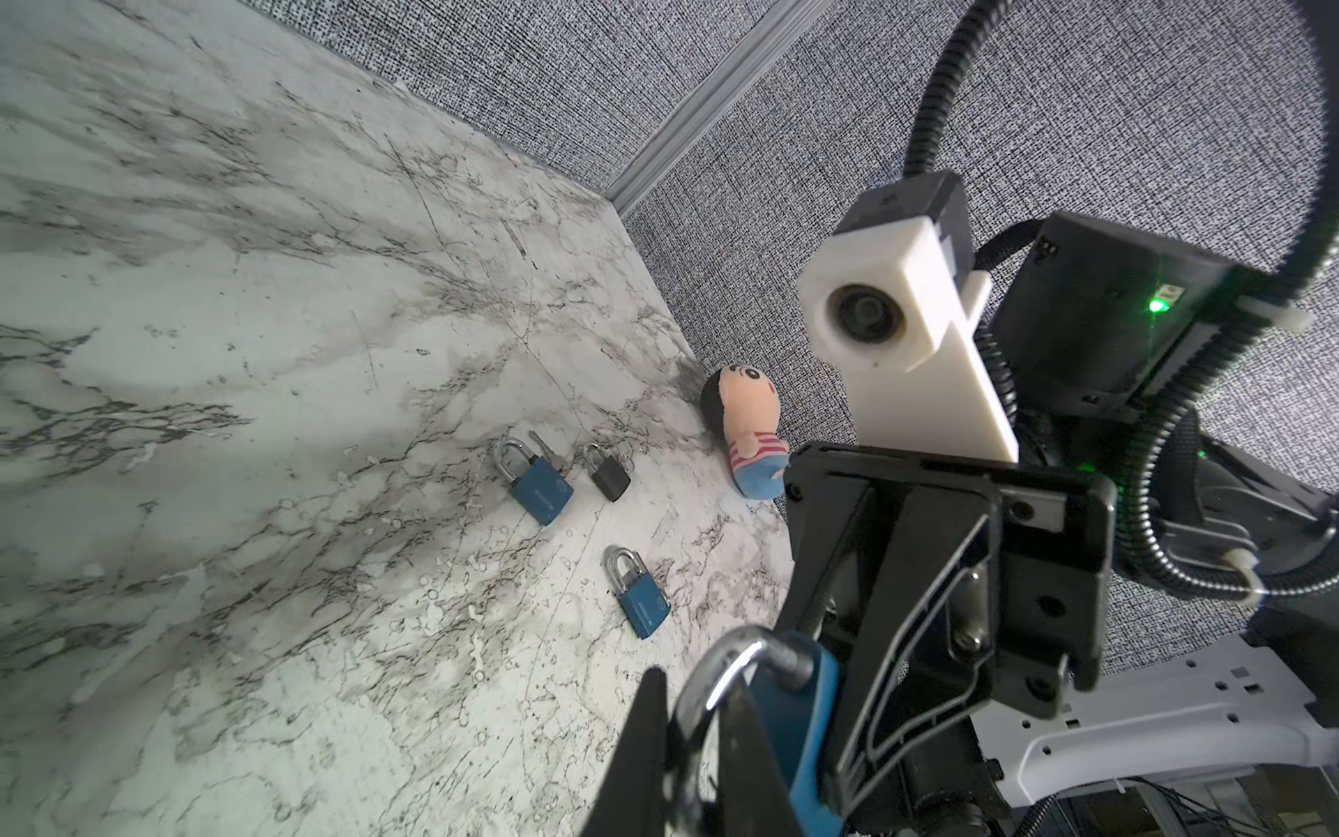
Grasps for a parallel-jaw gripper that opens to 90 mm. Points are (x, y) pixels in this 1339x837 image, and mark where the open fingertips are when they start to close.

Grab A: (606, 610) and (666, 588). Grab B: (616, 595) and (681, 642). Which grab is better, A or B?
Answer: A

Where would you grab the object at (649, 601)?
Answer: [[608, 531], [666, 638]]

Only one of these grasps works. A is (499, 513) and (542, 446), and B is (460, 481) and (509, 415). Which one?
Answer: A

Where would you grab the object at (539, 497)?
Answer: [[476, 444], [571, 516]]

